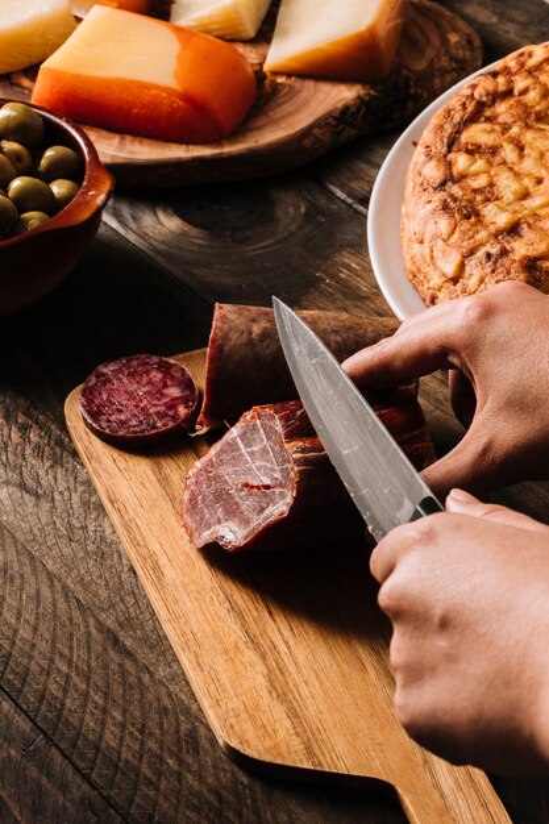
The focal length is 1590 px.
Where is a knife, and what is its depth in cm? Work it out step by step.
Position in the image: (352, 433)
Opposite edges: (273, 296), (407, 520)
Size in the image = sqrt((407 - 273)^2 + (520 - 296)^2) = 261 px
Physical size: about 12.0 cm
Depth = focal length * physical size / size in the image = 1590 * 12.0 / 261 = 73.1 cm
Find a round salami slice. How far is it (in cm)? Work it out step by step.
Position in the image: (138, 400)
Opposite edges: (80, 406), (196, 394)
Size in the image = sqrt((196 - 80)^2 + (406 - 394)^2) = 117 px
Physical size: about 6.2 cm
Depth = focal length * physical size / size in the image = 1590 * 6.2 / 117 = 84.3 cm
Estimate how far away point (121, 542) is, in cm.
79.8
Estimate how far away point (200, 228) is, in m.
1.02
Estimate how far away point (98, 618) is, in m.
0.77
